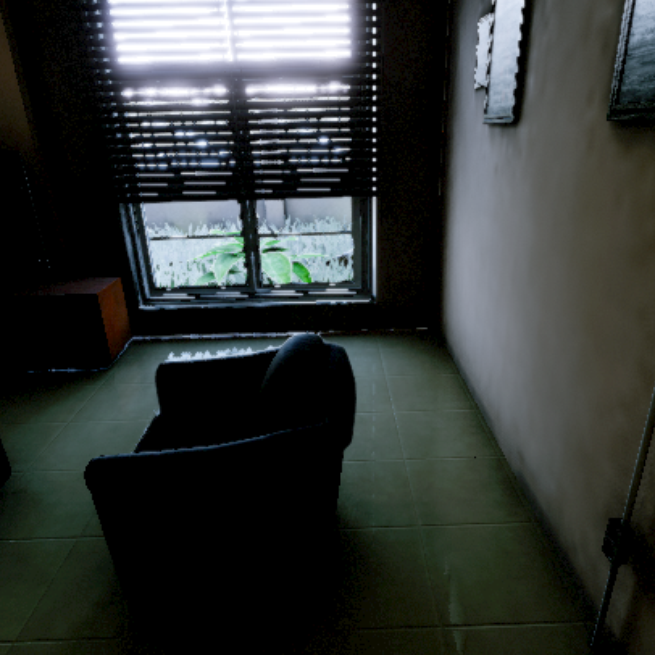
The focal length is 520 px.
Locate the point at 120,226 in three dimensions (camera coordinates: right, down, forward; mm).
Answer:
(-1611, -774, 4131)

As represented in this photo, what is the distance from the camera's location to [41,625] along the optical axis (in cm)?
184

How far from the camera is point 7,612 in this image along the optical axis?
190 cm

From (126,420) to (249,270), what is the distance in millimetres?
1650

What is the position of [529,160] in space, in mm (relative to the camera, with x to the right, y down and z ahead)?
(895, -726, 2286)

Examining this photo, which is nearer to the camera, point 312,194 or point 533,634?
point 533,634

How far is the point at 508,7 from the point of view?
2.47 meters

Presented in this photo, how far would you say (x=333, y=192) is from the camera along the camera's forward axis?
4033 mm

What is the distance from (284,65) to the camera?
12.5ft

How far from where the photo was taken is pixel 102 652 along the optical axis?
173 centimetres

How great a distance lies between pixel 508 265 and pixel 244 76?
2.37 metres

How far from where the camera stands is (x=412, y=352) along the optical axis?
13.1ft

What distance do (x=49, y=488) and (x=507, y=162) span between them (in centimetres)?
280

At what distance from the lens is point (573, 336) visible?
1.88m

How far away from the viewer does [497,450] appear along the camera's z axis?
273 centimetres

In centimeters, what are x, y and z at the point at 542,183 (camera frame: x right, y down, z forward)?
(90, -59, 215)

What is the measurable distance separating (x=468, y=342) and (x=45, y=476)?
258cm

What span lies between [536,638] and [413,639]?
420mm

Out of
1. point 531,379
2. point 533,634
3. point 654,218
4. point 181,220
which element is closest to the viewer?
point 654,218

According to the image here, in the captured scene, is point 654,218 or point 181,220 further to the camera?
point 181,220

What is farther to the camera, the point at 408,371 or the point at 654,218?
the point at 408,371

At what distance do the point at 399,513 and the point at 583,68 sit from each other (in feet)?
6.21

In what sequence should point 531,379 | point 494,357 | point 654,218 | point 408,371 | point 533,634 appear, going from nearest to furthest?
point 654,218
point 533,634
point 531,379
point 494,357
point 408,371
